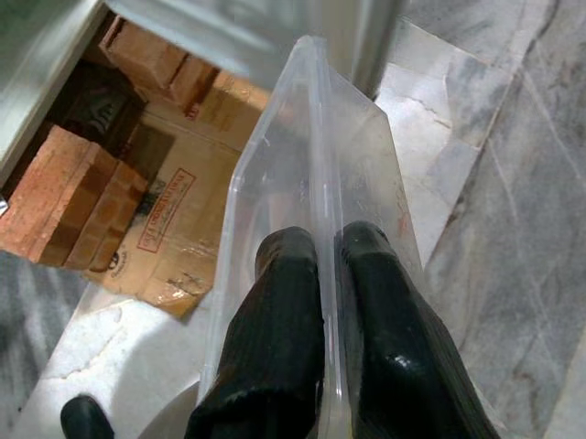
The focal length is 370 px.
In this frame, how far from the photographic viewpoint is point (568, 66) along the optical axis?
81.4cm

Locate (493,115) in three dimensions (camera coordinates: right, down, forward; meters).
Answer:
(0.428, -0.215, 0.788)

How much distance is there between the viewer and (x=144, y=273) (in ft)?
2.281

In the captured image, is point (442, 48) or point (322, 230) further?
point (442, 48)

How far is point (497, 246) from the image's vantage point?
730mm

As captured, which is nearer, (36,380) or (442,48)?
(36,380)

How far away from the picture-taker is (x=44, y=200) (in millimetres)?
537

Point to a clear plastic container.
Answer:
[311, 192]

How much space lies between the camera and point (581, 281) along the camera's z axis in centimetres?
71.5

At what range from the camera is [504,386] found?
675mm

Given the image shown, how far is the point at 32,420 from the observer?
0.656 metres

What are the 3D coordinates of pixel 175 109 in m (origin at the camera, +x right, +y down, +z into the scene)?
(-0.239, -0.215, 0.742)

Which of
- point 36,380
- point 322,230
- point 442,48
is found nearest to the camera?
point 322,230

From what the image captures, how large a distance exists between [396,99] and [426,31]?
189 millimetres

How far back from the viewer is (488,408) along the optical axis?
0.670 m

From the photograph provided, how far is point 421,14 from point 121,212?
2.557ft

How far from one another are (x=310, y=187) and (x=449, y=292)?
2.270ft

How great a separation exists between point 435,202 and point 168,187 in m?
0.534
